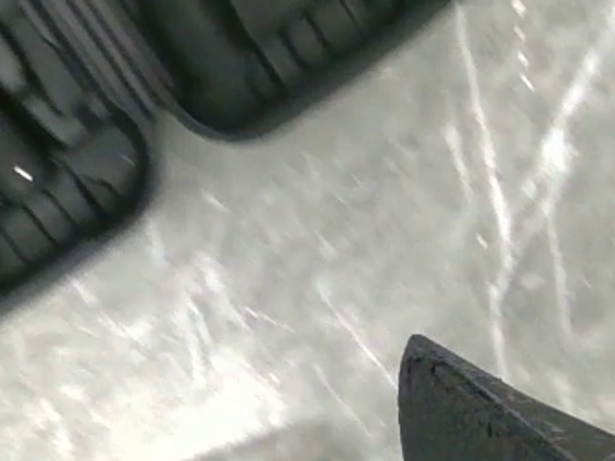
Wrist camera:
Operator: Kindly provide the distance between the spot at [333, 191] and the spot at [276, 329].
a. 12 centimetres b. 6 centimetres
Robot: b
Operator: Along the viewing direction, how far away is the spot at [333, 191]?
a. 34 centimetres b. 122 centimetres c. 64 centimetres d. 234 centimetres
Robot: a
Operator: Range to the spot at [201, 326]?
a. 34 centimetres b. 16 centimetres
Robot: a
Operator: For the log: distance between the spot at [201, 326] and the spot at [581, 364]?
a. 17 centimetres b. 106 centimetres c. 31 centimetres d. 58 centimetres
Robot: a
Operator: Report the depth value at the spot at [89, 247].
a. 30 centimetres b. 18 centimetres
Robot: a
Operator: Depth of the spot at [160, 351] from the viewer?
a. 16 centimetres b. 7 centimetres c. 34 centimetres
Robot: c
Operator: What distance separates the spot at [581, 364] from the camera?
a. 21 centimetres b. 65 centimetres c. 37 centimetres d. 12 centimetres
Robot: c
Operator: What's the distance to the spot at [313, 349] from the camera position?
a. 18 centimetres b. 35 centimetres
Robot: b
